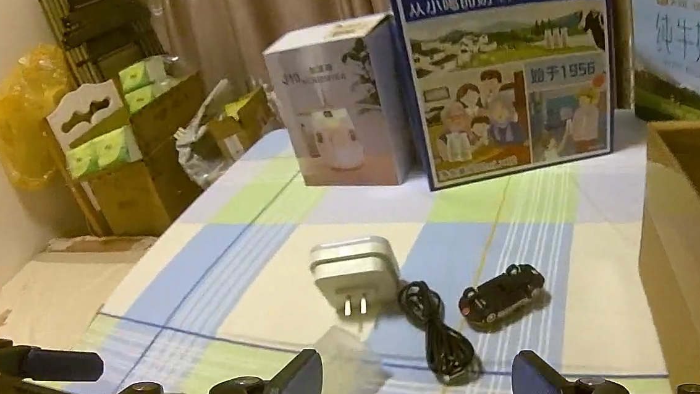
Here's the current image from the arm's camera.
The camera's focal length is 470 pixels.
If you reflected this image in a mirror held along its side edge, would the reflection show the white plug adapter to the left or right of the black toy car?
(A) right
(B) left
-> (A)
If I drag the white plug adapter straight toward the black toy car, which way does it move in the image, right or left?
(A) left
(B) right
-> (B)
